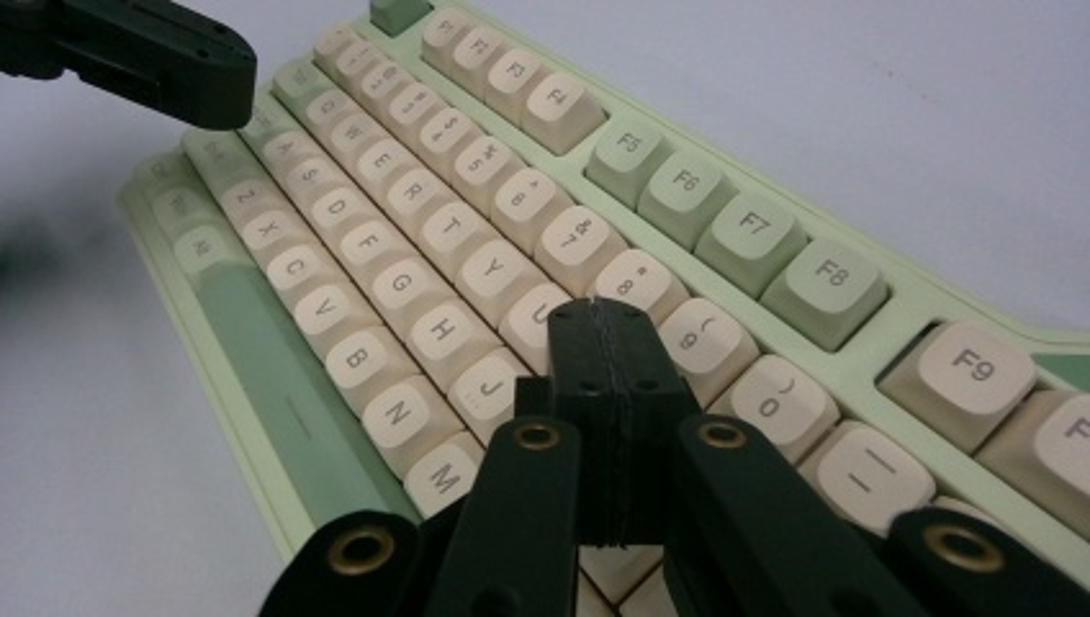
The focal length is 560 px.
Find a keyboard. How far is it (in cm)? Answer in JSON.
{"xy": [718, 204], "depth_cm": 12.3}
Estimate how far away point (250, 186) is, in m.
0.170
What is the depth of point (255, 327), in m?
0.142
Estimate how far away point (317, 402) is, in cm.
12.6
